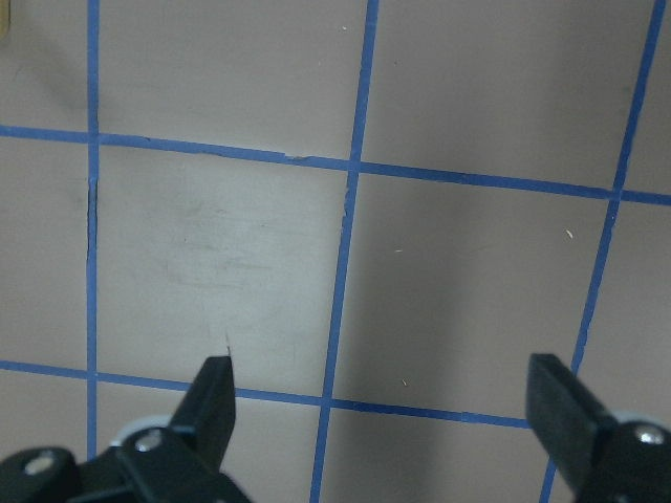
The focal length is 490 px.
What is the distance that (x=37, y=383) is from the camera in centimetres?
49.8

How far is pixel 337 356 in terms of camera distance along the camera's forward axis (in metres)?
0.485

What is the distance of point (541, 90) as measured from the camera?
0.427 metres

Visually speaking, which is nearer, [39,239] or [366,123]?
[366,123]

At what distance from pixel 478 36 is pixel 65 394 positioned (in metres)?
0.526

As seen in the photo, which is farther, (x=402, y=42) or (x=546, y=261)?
(x=546, y=261)

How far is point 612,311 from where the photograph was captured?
468 mm

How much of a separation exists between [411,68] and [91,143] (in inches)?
11.64

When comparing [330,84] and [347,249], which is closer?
[330,84]

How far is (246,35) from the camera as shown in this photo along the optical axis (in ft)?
1.392

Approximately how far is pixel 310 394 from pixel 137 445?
1.351 feet

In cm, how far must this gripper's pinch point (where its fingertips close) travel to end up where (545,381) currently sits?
5.1

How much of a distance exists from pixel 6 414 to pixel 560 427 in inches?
22.52

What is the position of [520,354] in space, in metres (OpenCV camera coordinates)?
(0.172, 0.103, 0.479)

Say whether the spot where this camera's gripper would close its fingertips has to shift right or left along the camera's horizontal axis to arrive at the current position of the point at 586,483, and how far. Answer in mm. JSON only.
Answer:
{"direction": "right", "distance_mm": 29}

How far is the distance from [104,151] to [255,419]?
298 mm

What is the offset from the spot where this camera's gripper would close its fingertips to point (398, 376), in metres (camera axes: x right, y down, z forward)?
(0.043, 0.088, 0.328)

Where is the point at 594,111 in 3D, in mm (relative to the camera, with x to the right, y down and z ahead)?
(220, -121, 430)

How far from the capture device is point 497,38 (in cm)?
42.0

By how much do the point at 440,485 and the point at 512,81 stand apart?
0.405 m

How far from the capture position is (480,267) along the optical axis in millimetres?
462

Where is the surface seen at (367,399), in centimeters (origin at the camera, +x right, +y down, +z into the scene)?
(2.3, 15.1, 49.3)

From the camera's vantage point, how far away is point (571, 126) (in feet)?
1.421

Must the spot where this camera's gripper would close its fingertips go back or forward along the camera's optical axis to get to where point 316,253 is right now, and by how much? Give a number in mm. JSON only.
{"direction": "forward", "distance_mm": 304}

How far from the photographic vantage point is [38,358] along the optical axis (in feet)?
1.616
